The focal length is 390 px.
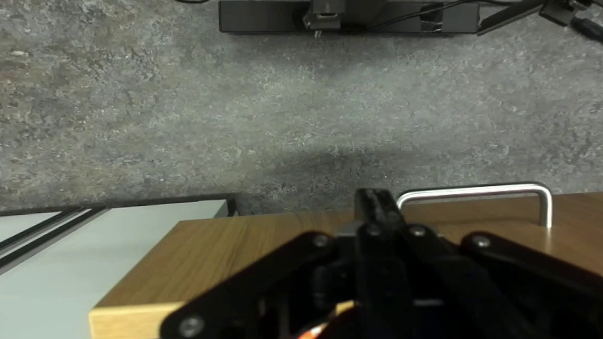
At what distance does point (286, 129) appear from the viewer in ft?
3.36

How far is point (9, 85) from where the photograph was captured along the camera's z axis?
103.0 centimetres

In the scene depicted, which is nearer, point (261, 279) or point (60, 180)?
point (261, 279)

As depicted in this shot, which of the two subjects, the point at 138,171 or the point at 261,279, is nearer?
the point at 261,279

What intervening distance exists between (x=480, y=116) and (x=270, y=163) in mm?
561

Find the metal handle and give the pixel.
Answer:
(474, 190)

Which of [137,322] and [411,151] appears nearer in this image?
[137,322]

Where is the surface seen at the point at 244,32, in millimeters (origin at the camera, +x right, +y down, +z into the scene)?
(-141, -336, 944)

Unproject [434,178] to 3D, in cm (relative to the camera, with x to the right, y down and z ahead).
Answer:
(35.5, 2.4, 103.2)

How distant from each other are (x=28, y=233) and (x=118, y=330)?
0.78 m

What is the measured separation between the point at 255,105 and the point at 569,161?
83.3cm

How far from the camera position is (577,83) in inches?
38.47

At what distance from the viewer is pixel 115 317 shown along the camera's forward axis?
0.20m

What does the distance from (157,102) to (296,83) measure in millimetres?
375

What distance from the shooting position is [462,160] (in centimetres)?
102.0

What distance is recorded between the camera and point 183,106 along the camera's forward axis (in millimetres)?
1026

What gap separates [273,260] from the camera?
111 millimetres

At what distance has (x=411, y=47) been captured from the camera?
97.2cm
